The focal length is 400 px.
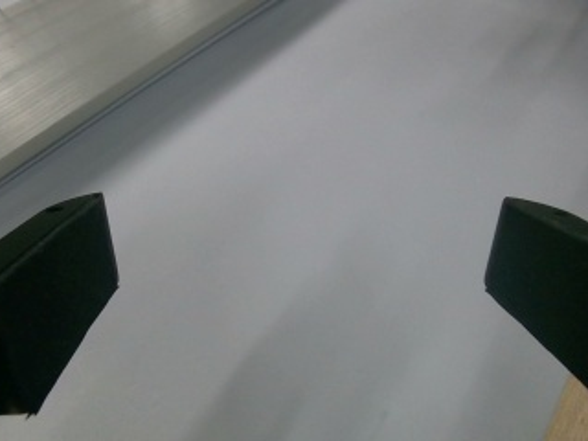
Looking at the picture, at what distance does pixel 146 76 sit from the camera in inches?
9.67

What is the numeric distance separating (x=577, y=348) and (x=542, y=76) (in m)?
0.232

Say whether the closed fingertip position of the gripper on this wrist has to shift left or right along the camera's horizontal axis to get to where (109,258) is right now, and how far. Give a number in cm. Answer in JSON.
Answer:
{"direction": "left", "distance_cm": 4.5}

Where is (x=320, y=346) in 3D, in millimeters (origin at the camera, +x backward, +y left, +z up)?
(-157, -10, -49)

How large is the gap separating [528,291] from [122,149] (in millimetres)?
207

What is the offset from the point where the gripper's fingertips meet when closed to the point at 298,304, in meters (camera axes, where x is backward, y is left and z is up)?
(-0.055, 0.002, -0.033)

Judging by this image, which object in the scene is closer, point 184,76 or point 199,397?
point 199,397

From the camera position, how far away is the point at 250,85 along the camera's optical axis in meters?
0.251

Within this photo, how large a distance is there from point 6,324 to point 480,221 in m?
0.185

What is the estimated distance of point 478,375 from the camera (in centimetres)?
15.0

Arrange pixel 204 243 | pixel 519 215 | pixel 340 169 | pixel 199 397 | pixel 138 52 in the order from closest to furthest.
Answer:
pixel 519 215 → pixel 199 397 → pixel 204 243 → pixel 340 169 → pixel 138 52

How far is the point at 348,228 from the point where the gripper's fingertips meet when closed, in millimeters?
79

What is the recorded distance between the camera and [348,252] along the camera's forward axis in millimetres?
181

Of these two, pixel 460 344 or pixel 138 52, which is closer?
pixel 460 344

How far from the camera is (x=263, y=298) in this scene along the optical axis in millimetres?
169

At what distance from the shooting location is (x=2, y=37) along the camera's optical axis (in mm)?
266

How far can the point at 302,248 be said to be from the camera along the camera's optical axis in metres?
0.182

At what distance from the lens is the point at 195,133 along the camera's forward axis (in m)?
0.227

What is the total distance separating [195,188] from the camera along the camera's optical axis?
204mm

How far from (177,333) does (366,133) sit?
144mm

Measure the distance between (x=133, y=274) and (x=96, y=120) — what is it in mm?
111

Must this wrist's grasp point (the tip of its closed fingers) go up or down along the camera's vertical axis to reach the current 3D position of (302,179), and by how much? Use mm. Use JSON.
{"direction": "up", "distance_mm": 23}

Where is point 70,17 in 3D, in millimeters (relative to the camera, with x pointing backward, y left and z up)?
(-278, 161, 147)

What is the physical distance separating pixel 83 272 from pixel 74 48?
0.239 m

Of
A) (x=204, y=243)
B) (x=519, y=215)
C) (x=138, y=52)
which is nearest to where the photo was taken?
(x=519, y=215)

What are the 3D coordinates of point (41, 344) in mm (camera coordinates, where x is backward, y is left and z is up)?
(-67, 44, -22)

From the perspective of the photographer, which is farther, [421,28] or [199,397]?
[421,28]
